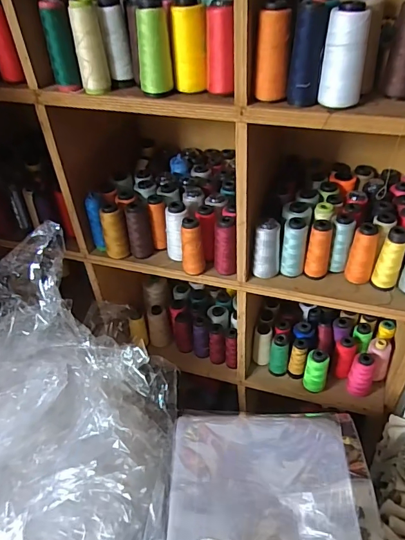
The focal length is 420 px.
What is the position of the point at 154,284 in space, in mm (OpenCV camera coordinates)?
(-130, 41, 1127)

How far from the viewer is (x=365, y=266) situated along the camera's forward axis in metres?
0.75

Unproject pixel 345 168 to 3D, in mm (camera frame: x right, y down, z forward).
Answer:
(315, -221, 921)

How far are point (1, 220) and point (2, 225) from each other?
0.039 feet

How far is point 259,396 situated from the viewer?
1.26 metres

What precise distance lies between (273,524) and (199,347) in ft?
1.56

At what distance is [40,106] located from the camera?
705 mm

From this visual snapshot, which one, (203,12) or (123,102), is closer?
(203,12)

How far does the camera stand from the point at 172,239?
81.9 cm

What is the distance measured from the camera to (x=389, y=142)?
858mm

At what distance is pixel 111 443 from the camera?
745 mm

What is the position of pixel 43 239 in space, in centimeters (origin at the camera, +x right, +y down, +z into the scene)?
(-29.2, -5.4, 78.1)

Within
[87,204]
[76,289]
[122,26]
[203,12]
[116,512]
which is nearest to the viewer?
[203,12]

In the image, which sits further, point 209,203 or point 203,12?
point 209,203

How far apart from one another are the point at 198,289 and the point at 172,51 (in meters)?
0.59

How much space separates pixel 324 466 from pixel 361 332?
0.38 meters

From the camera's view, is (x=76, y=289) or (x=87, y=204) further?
(x=76, y=289)

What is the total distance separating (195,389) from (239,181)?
806mm

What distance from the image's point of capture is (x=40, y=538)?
678mm

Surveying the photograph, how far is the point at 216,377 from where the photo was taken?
3.361 ft

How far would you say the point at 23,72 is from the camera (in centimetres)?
68.4

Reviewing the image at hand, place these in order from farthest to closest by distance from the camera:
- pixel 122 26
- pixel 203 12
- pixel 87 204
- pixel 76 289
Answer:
pixel 76 289 → pixel 87 204 → pixel 122 26 → pixel 203 12

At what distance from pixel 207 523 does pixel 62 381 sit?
333 millimetres
